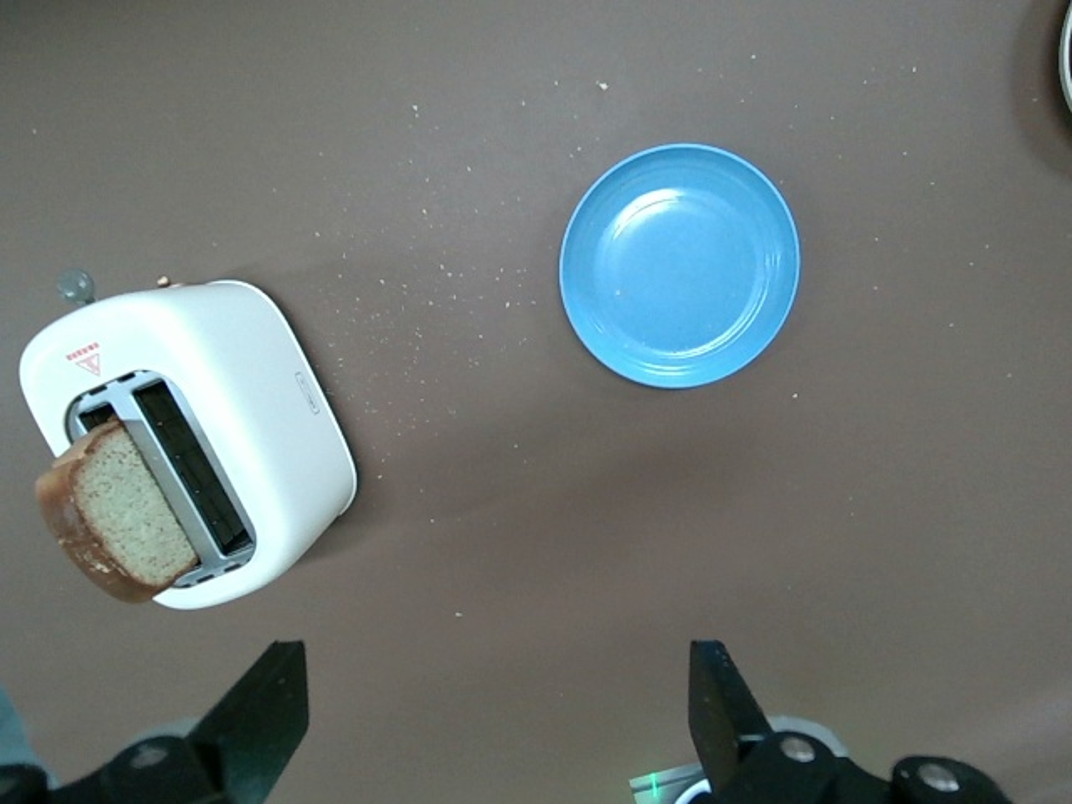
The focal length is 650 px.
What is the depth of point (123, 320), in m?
0.413
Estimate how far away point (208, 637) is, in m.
0.646
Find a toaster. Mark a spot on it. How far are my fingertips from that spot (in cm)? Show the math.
Where the fingertips would meet: pixel (501, 654), depth ~ 16.4 cm
Toaster: pixel (203, 369), depth ~ 42.5 cm
Forward = object depth - fingertip depth = 42.5 - 16.4 = 26.1 cm
Right of the fingertips ~ -21.3 cm
Down from the fingertips ~ -8.9 cm
Total distance = sqrt(forward**2 + right**2 + down**2) = sqrt(26.1**2 + (-21.3)**2 + (-8.9)**2) = 34.8 cm
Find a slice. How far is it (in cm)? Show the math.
Position in the image: (106, 510)
Edges: (70, 450), (156, 593)
Size in pixels = sqrt((156 - 70)**2 + (593 - 450)**2) = 167 px
Real size ~ 10.1 cm
Distance = focal length * real size / size in pixels = 650 * 10.1 / 167 = 39.3 cm
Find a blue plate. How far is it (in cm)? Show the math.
Position in the image: (679, 268)
Edges: (592, 353), (766, 178)
Size in pixels = sqrt((766 - 592)**2 + (353 - 178)**2) = 247 px
Real size ~ 19.7 cm
Distance = focal length * real size / size in pixels = 650 * 19.7 / 247 = 51.8 cm
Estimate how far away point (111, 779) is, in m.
0.098
